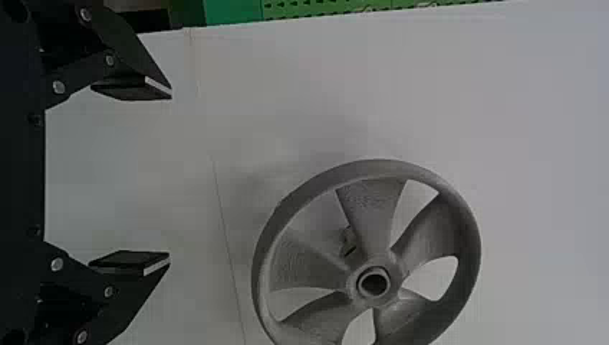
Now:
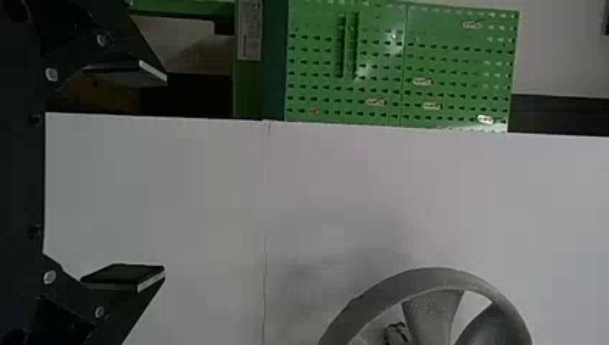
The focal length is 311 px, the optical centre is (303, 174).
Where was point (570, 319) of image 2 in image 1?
[535, 203]
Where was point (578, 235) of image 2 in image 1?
[543, 114]
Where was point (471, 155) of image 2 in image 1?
[417, 39]
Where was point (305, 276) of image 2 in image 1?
[256, 186]
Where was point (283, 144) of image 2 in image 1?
[209, 53]
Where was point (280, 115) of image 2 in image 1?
[202, 19]
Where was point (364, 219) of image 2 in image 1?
[306, 123]
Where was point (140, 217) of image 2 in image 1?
[87, 147]
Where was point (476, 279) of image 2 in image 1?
[409, 165]
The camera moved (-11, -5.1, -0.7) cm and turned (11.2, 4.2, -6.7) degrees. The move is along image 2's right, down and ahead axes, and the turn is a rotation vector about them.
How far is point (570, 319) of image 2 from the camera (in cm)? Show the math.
Match in image 1: (535, 203)
Lens distortion: small
Corrected for the turn = (535, 203) rotated by (-11.2, -4.2, 6.7) degrees = (502, 289)
Parallax in x = 502 - 570 = -68 px
Pixels from centre = 502 - 303 = 199 px
Depth = (focal length * move right - pixels from centre * move ahead) / parallax = (311 * (-11) - 199 * (-0.7)) / (-68) = (-3421 - (-139.3)) / (-68) = -3281.7 / (-68) = 48.3 cm
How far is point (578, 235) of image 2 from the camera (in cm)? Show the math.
Match in image 1: (543, 114)
Lens distortion: small
Corrected for the turn = (543, 114) rotated by (-11.2, -4.2, 6.7) degrees = (508, 202)
Parallax in x = 508 - 578 = -70 px
Pixels from centre = 508 - 303 = 205 px
Depth = (focal length * move right - pixels from centre * move ahead) / parallax = (311 * (-11) - 205 * (-0.7)) / (-70) = (-3421 - (-143.5)) / (-70) = -3277.5 / (-70) = 46.8 cm
